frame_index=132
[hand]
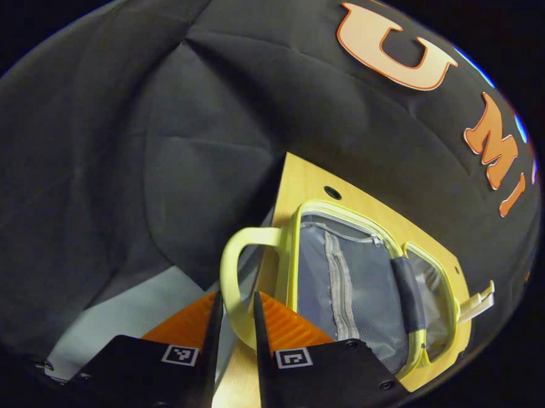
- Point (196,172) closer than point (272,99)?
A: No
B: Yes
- A: No
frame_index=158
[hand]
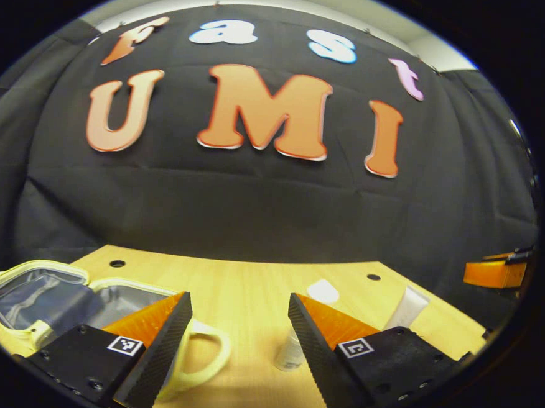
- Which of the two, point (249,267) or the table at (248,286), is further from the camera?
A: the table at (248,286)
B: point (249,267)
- B: point (249,267)
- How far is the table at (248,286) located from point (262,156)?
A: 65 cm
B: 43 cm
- B: 43 cm
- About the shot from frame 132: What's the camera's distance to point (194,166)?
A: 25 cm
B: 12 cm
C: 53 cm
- C: 53 cm
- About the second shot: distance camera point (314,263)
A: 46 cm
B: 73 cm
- B: 73 cm
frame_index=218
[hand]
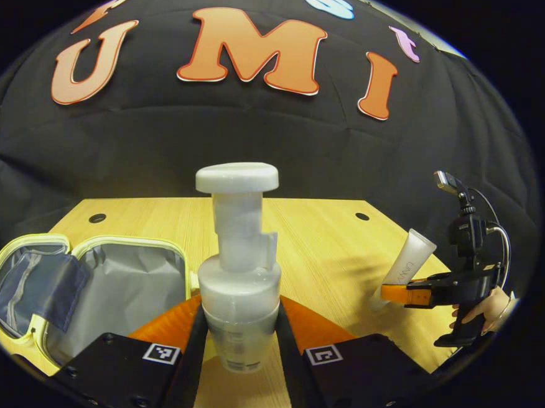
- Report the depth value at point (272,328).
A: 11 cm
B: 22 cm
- A: 11 cm
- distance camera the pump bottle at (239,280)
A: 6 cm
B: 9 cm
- B: 9 cm
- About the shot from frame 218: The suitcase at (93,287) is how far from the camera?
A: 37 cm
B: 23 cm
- B: 23 cm
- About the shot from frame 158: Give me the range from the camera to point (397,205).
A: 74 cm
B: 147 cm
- A: 74 cm
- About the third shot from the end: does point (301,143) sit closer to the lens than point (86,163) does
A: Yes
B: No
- B: No
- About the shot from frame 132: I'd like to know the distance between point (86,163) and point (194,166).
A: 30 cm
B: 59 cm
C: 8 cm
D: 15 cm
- A: 30 cm
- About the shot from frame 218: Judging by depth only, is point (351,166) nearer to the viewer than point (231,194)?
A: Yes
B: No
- B: No
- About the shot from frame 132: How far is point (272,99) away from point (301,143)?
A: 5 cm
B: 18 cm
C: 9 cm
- B: 18 cm
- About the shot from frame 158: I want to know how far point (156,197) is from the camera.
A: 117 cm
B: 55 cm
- B: 55 cm
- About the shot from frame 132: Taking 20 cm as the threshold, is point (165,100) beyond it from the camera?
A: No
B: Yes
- B: Yes
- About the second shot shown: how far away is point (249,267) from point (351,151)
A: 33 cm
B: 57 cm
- B: 57 cm
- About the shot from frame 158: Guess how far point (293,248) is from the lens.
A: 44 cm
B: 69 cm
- B: 69 cm
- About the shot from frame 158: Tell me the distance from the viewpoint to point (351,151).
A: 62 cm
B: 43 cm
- A: 62 cm
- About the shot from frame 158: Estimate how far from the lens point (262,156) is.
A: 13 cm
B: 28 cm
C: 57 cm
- C: 57 cm
